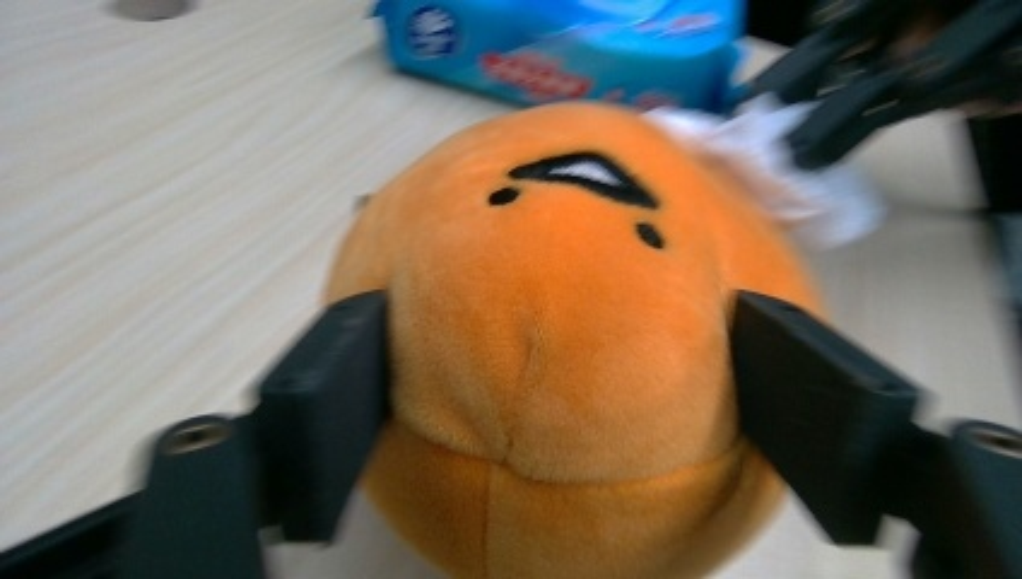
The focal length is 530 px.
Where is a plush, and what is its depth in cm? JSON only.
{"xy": [565, 240], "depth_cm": 8.3}
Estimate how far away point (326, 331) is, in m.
0.079
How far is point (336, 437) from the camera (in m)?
0.070
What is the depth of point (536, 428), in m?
0.076
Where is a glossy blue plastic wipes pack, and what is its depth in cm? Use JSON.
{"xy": [639, 54], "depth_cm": 26.3}
